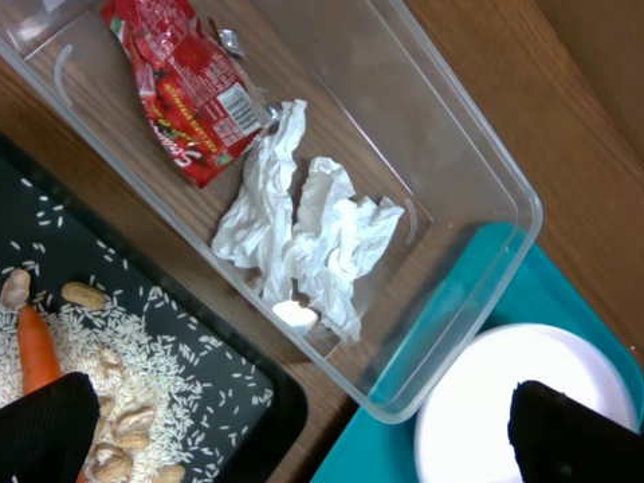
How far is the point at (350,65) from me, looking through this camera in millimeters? Around 313 millimetres
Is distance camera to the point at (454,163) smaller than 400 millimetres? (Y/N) Y
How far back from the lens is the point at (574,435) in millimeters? Around 75 millimetres
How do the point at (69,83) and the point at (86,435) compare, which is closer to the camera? The point at (86,435)
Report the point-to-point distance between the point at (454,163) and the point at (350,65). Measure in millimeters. Around 103 millimetres
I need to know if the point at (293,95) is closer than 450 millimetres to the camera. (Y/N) Y
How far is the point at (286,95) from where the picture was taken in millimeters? Around 331 millimetres
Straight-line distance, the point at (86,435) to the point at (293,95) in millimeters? Around 289 millimetres
